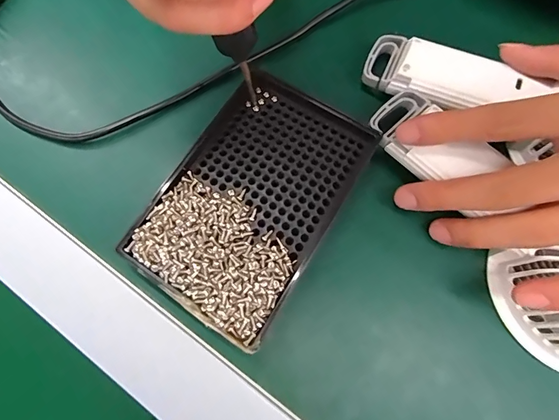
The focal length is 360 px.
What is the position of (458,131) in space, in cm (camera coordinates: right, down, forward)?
(8.9, -4.0, 18.8)

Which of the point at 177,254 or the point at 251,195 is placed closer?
the point at 177,254

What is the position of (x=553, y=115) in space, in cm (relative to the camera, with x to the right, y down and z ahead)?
(12.2, -4.3, 17.2)

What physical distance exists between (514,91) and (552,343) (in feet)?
0.443

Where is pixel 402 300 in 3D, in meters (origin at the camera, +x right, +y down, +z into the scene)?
(0.149, 0.110, 0.467)

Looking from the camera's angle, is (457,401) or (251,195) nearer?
(251,195)

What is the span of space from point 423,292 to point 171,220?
36.8cm

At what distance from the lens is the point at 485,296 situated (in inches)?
8.37

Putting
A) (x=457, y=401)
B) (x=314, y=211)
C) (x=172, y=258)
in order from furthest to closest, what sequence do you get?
(x=457, y=401) > (x=314, y=211) > (x=172, y=258)

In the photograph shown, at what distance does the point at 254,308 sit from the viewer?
184mm

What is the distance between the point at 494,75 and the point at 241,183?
0.536 ft

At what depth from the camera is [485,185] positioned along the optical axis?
185mm

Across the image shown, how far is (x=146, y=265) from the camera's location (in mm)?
185

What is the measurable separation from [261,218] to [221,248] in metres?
0.028

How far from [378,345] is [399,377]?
0.044m

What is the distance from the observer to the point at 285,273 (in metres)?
0.195

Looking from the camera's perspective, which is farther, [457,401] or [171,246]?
[457,401]

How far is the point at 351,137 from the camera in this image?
222 mm

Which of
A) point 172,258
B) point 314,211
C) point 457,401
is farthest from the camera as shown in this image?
point 457,401

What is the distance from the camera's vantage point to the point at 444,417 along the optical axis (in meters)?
0.345

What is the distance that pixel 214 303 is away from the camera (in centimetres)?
18.2

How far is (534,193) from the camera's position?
7.02 inches

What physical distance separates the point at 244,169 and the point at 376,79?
104 millimetres
